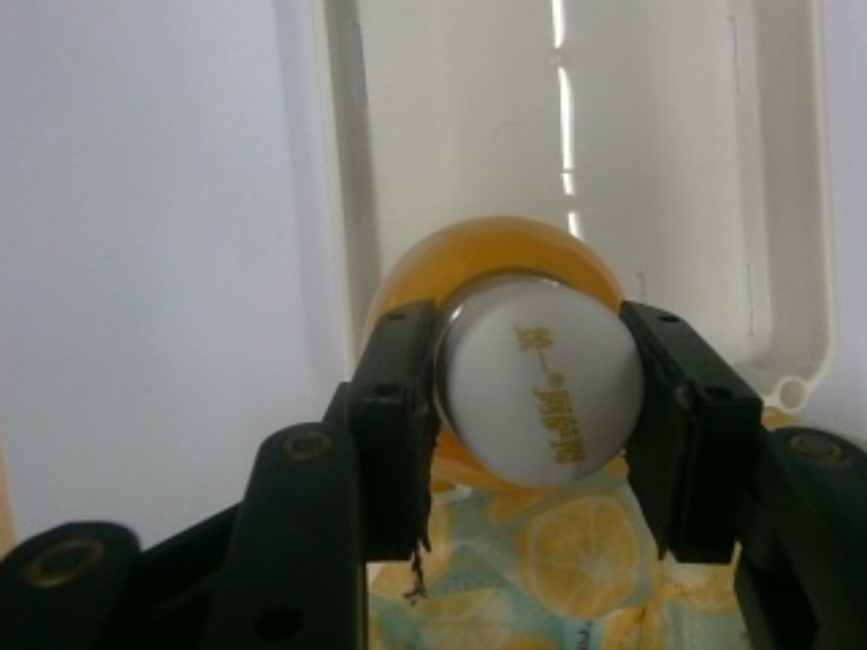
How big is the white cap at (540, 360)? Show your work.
Real size ≈ 3.2 cm
Endpoints: (540, 280), (540, 486)
Apparent size = 486 - 280 = 206 px
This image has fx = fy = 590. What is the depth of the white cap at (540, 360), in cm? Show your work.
Distance = focal length × real size / apparent size = 590 × 3.2 / 206 = 9.2 cm
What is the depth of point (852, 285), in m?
0.295
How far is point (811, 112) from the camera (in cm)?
24.9
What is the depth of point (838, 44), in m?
0.286
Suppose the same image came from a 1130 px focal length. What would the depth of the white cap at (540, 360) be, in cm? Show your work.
Distance = focal length × real size / apparent size = 1130 × 3.2 / 206 = 17.6 cm
